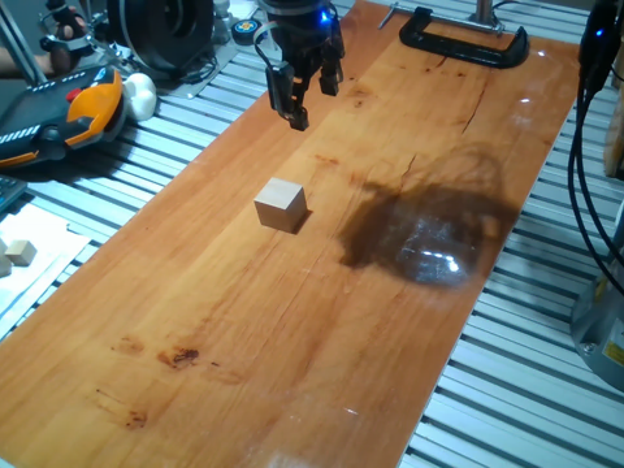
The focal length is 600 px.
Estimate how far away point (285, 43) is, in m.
0.733
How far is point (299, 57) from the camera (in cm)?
75.3
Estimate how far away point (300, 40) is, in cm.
72.7
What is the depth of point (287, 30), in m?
0.718
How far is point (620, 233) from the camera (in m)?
0.718
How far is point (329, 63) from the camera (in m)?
0.810
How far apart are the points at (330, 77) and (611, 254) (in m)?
0.449
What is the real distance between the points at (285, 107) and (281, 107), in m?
0.010
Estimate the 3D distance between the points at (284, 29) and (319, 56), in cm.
7.6
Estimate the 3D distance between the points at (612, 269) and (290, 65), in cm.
46.9
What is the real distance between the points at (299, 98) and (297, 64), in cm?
4.5
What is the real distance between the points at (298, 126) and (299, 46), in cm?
11.5
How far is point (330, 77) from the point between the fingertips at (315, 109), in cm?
5.1
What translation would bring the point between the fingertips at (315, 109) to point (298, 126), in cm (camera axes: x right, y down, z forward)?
-1.8, 3.1, -4.1
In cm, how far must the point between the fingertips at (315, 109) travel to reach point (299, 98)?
7.0
